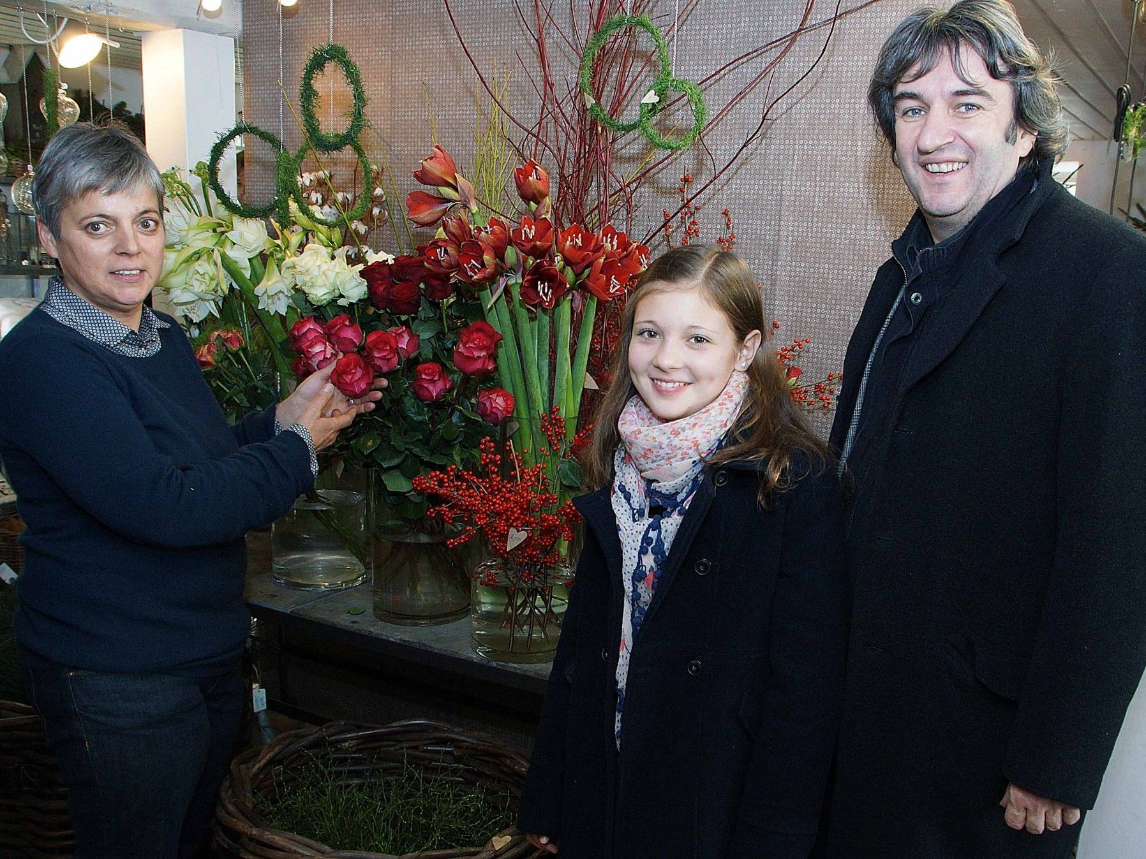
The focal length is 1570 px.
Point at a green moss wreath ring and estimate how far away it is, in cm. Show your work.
Position in the image: (656, 85)
Opposite edges: (617, 131), (633, 15)
Size in pixels = sqrt((633 - 617)^2 + (131 - 15)^2) = 117 px
True size: about 23.1 cm
Distance from the camera = focal length * true size / size in pixels = 1570 * 23.1 / 117 = 310.0 cm
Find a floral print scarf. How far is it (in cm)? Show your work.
Position in the image: (660, 497)
Opposite edges: (619, 745), (736, 370)
Size in pixels = sqrt((736 - 619)^2 + (745 - 370)^2) = 393 px
True size: about 64.1 cm
Distance from the camera = focal length * true size / size in pixels = 1570 * 64.1 / 393 = 256.1 cm
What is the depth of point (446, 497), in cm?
292.3
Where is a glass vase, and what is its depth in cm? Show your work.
Position in the image: (323, 535)
Opposite edges: (299, 588), (353, 472)
Size in pixels = sqrt((353 - 299)^2 + (588 - 472)^2) = 128 px
True size: about 27.3 cm
Distance from the camera = focal length * true size / size in pixels = 1570 * 27.3 / 128 = 334.9 cm
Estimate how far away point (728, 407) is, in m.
2.533
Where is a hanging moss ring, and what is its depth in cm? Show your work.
Position in the image: (313, 97)
Opposite edges: (329, 44), (332, 151)
Size in pixels = sqrt((332 - 329)^2 + (151 - 44)^2) = 107 px
True size: about 22.4 cm
Distance from the camera = focal length * true size / size in pixels = 1570 * 22.4 / 107 = 328.7 cm
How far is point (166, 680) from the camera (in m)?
2.746
